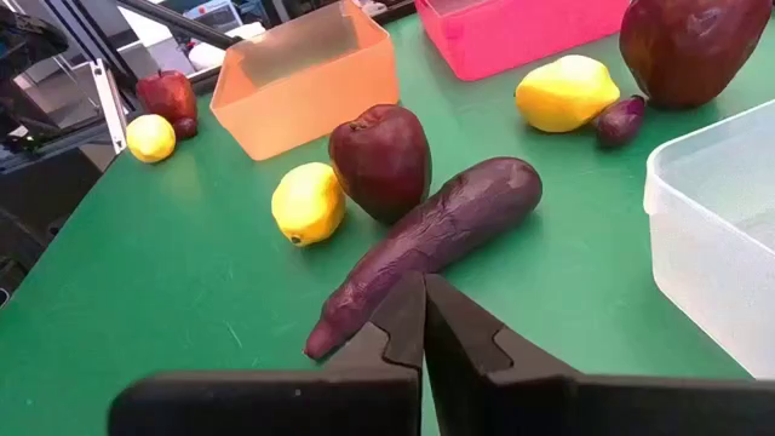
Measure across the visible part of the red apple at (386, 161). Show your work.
Physical size ≈ 6.0 cm
Edge pixels: (342, 187), (426, 139)
Size in pixels = sqrt((426 - 342)^2 + (187 - 139)^2) = 97 px
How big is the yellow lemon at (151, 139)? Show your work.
Physical size ≈ 5.8 cm
Edge pixels: (151, 115), (151, 162)
Size in pixels = 162 - 115 = 47 px
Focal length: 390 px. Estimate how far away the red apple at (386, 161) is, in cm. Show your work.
Depth = focal length * physical size / size in pixels = 390 * 6.0 / 97 = 24.1 cm
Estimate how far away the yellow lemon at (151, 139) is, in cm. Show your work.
Depth = focal length * physical size / size in pixels = 390 * 5.8 / 47 = 48.1 cm
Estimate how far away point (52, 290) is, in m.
0.344
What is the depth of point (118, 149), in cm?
58.8
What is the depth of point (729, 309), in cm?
14.3
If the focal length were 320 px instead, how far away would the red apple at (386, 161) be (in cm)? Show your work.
Depth = focal length * physical size / size in pixels = 320 * 6.0 / 97 = 19.8 cm
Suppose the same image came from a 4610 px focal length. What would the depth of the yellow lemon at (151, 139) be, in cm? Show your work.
Depth = focal length * physical size / size in pixels = 4610 * 5.8 / 47 = 568.9 cm
